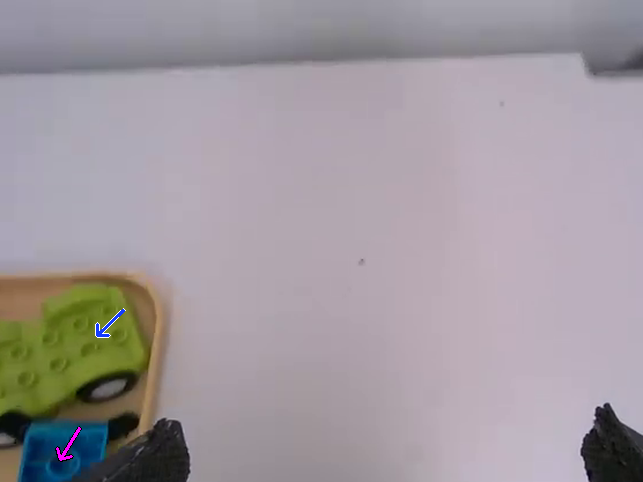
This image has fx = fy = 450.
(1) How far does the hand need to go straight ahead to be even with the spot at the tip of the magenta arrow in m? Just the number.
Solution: 0.086
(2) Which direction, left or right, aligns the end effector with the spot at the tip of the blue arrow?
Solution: left
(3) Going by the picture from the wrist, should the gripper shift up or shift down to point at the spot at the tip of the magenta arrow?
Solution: down
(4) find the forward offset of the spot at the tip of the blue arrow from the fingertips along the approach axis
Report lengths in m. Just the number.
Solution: 0.134
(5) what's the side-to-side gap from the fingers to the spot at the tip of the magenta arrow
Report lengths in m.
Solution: left by 0.153
